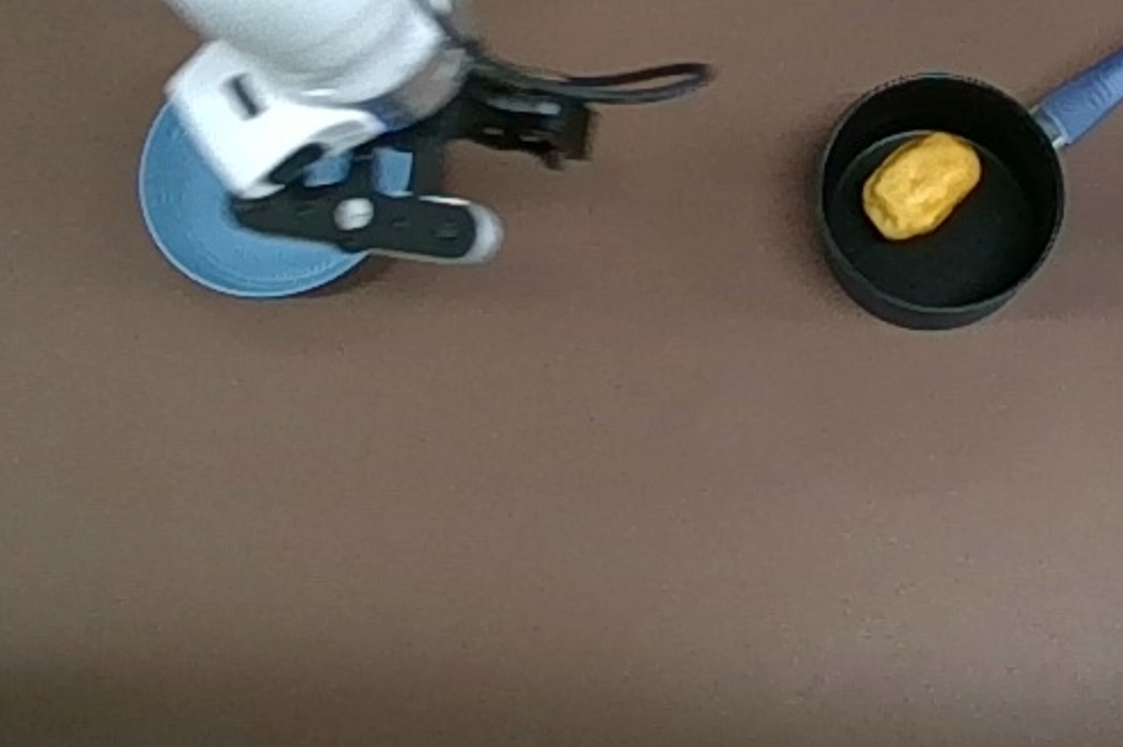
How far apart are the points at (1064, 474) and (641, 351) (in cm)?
31.1
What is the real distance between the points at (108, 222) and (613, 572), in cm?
45.4
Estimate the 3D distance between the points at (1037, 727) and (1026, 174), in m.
0.380
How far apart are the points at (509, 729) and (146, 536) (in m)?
0.284
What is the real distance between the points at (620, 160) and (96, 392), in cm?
40.6
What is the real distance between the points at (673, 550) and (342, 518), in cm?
22.9
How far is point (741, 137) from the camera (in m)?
1.125
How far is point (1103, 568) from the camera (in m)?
1.015
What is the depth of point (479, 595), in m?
1.009
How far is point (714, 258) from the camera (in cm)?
108.7
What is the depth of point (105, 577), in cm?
101.3
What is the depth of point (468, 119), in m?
0.714
